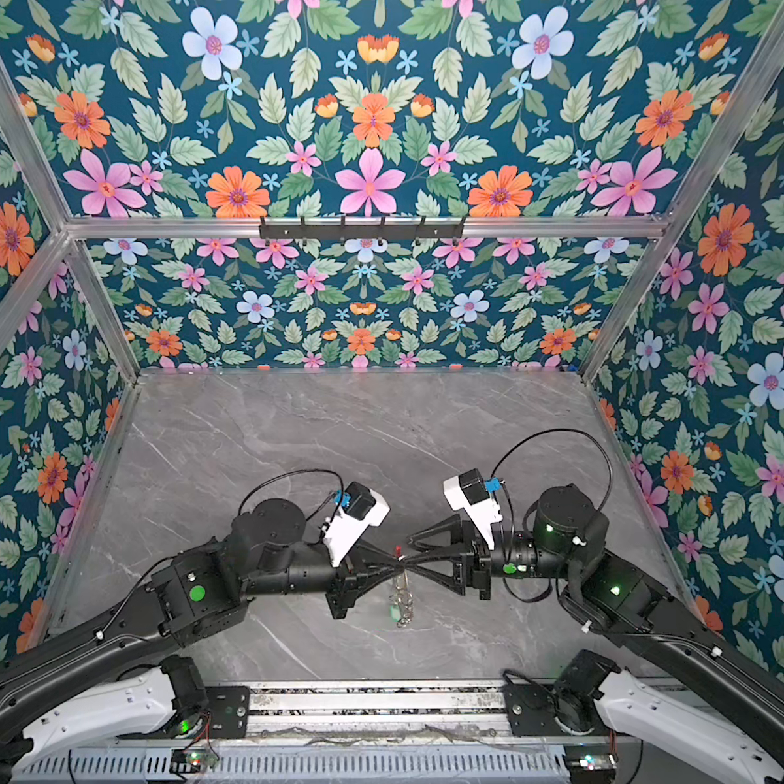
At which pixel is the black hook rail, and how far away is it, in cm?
(382, 230), 93.3 cm
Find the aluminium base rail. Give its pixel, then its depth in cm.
(452, 708), 76.8 cm
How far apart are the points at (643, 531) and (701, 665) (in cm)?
55.8
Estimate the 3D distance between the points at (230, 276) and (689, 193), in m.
0.913
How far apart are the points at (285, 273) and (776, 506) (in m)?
0.972
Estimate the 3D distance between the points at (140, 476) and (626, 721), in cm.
93.6
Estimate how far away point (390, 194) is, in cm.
91.8
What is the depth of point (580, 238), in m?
0.988
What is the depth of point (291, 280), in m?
1.069
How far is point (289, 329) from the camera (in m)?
1.180
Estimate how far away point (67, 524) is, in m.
1.003
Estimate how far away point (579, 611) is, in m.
0.528
